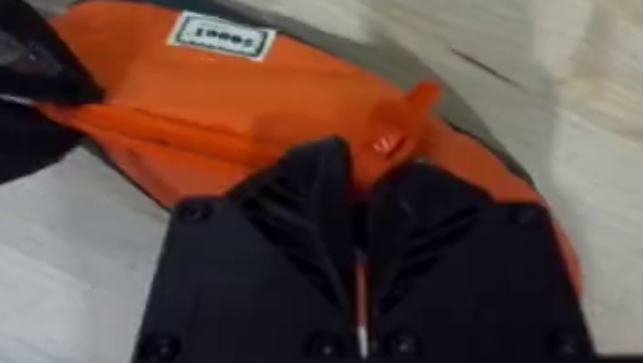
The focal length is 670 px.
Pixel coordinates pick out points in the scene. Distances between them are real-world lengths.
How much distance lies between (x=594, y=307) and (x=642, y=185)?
0.065 metres

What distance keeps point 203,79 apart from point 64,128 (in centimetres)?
4.7

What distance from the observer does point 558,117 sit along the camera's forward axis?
0.291m

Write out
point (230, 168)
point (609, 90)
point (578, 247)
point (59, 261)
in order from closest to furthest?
point (230, 168), point (609, 90), point (578, 247), point (59, 261)

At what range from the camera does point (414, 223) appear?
17.2cm

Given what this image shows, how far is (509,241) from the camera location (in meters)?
0.158

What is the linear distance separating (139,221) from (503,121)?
177mm

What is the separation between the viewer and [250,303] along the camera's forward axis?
13.9 cm

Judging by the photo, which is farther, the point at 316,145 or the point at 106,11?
the point at 106,11

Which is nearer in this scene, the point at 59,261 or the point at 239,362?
the point at 239,362

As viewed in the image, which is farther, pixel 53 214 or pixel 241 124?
pixel 53 214

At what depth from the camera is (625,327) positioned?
32.7 centimetres

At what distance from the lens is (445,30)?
0.281 meters

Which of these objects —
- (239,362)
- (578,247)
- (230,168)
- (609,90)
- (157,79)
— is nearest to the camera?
(239,362)

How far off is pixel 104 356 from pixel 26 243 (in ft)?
0.230

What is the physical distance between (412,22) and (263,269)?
0.167 meters

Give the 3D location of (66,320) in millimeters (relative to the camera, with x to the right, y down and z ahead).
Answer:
(-127, 68, 348)

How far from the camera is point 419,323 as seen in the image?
13.5cm

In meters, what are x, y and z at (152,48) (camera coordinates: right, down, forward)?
(-0.060, -0.047, 0.237)

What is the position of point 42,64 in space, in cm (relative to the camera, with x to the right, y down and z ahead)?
(-8.3, -3.5, 20.2)

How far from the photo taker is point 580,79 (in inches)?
11.17

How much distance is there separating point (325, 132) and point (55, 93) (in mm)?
84

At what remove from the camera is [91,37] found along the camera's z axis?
0.238 metres
